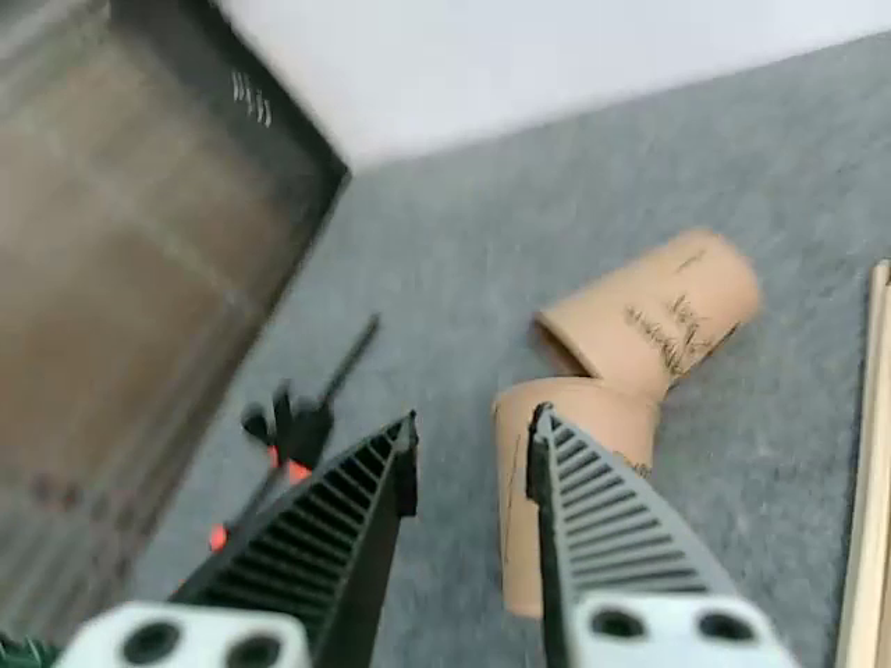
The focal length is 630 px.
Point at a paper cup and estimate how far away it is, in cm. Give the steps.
Position in the image: (638, 327)
Edge pixels: (627, 266), (686, 371)
Apparent size = sqrt((686 - 627)^2 + (371 - 266)^2) = 120 px
Real size ≈ 5.5 cm
Distance from the camera = focal length * real size / apparent size = 630 * 5.5 / 120 = 28.9 cm
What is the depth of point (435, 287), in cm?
45.5
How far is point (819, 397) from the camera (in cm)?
27.3
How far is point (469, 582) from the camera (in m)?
0.30
